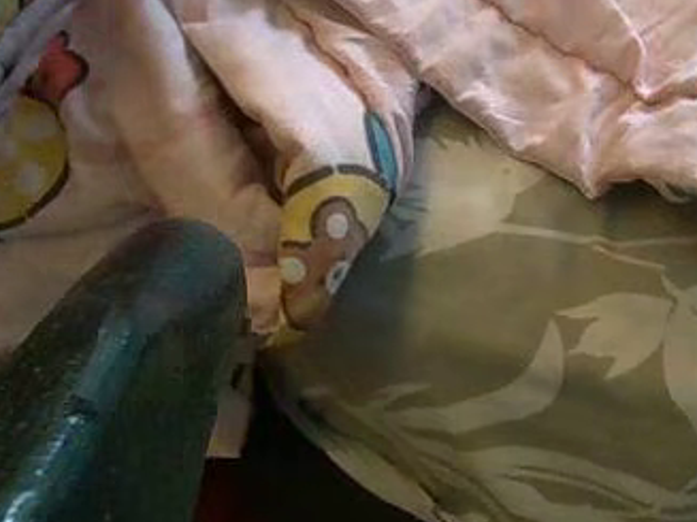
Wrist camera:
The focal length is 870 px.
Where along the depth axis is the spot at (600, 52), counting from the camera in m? 0.351
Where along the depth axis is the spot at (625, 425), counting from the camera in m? 0.338
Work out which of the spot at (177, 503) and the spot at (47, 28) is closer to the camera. spot at (177, 503)
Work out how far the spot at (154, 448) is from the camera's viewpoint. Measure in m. 0.078
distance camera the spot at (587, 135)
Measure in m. 0.335
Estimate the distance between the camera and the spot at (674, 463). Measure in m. 0.337
